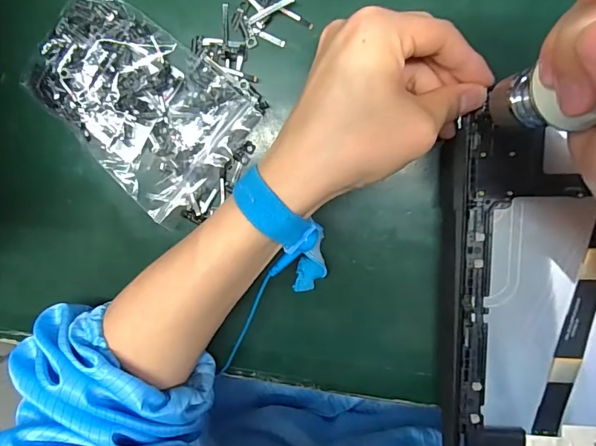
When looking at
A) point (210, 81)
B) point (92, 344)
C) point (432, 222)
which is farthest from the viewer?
point (432, 222)

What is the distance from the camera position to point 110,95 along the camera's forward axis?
0.259 metres

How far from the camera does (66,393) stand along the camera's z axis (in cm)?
21.0

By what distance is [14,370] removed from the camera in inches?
9.35

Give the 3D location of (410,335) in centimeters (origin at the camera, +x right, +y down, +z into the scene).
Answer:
(7.2, 7.6, 30.2)

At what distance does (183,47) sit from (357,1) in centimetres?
11.1

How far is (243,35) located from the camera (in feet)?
0.869

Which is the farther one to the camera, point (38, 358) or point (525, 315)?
point (525, 315)

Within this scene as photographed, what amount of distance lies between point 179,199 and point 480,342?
203mm

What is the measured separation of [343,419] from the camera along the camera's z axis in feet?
1.334

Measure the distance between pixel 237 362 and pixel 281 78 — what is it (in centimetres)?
19.6

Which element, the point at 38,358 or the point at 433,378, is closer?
the point at 38,358

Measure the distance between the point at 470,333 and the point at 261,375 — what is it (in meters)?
0.138

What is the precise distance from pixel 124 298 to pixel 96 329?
2.4cm

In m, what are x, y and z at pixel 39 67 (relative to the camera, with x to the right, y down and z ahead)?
(-0.169, -0.102, 0.256)

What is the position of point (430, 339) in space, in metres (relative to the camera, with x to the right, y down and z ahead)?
(0.085, 0.077, 0.302)

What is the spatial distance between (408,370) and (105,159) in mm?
249

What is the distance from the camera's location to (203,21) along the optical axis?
26.4 cm

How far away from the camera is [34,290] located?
300 millimetres

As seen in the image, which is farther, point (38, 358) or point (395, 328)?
point (395, 328)

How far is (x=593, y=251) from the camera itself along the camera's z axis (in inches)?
10.40

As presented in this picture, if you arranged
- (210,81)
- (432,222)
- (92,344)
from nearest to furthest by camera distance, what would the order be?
1. (92,344)
2. (210,81)
3. (432,222)

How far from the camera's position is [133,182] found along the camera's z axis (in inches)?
10.74
